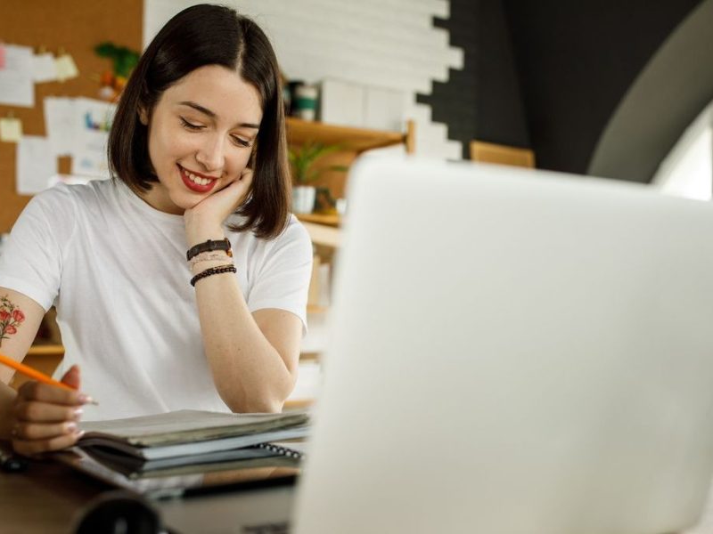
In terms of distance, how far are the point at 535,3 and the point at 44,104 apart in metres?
2.52

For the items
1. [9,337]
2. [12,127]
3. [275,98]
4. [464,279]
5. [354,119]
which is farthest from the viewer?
[354,119]

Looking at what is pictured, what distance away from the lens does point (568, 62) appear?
4097 mm

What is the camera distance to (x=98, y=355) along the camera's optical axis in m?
1.33

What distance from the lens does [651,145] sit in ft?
13.2

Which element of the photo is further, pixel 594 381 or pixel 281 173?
pixel 281 173

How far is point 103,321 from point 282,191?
0.40m

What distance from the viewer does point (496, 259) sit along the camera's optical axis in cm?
45

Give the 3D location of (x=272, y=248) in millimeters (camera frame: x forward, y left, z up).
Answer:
(1432, 153, 33)

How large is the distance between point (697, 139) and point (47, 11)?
121 inches

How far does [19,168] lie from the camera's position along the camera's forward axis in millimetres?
3100

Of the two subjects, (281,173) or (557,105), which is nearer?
(281,173)

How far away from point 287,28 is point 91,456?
3.23m

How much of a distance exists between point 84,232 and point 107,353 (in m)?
0.21

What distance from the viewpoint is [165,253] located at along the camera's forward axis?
1385mm

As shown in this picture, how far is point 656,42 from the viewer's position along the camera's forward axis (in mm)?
3687

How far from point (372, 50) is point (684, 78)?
1528mm

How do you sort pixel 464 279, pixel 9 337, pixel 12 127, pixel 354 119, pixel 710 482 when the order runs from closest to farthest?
pixel 464 279 < pixel 710 482 < pixel 9 337 < pixel 12 127 < pixel 354 119

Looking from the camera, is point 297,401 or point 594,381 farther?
point 297,401

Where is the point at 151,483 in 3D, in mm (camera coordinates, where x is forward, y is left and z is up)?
(641, 167, -177)

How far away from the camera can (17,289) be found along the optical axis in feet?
3.94

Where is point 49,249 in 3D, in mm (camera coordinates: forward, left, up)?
(1298, 506, 29)

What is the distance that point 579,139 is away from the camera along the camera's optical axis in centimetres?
410
